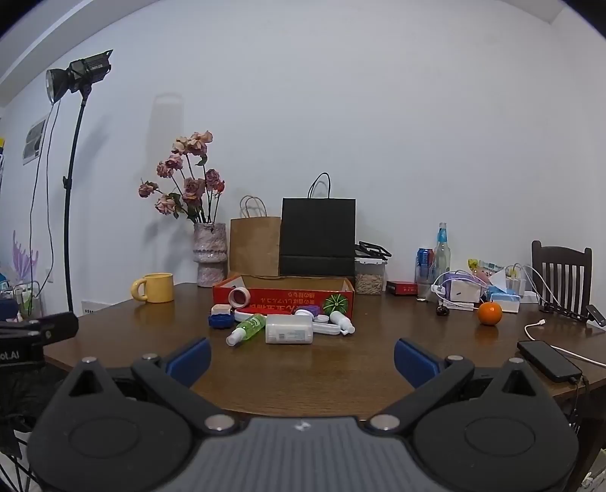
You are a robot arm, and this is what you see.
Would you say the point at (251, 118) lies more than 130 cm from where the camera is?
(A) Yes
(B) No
B
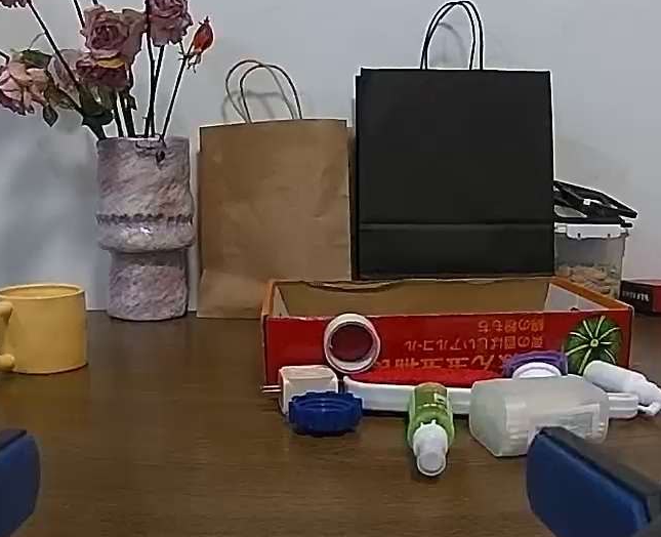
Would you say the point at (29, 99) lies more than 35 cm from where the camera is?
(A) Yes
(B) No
A
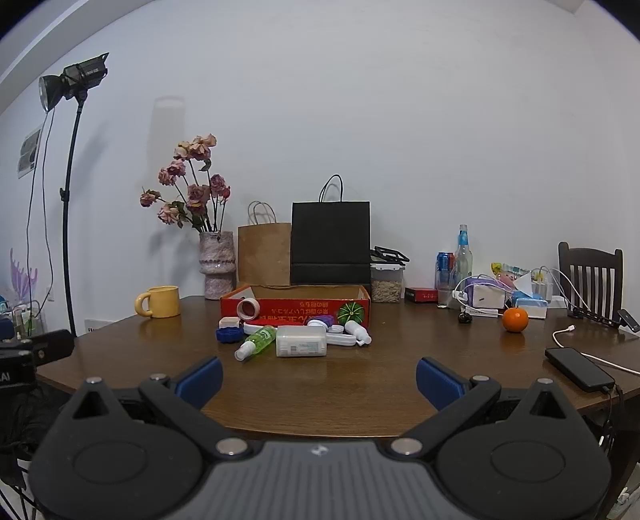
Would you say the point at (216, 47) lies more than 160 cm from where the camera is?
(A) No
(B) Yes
A
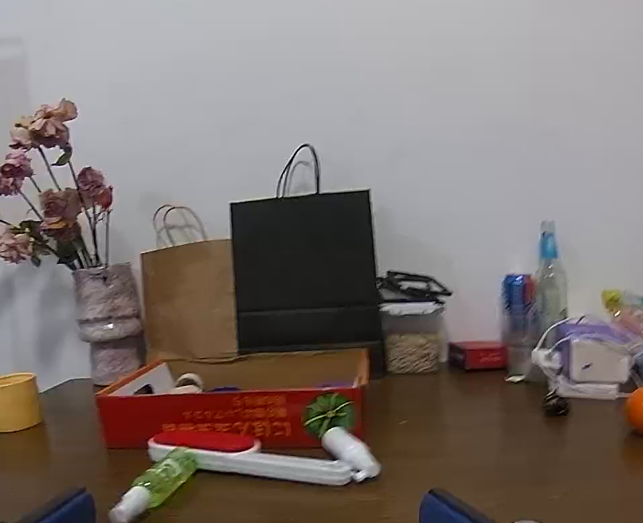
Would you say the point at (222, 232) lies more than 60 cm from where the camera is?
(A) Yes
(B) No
A
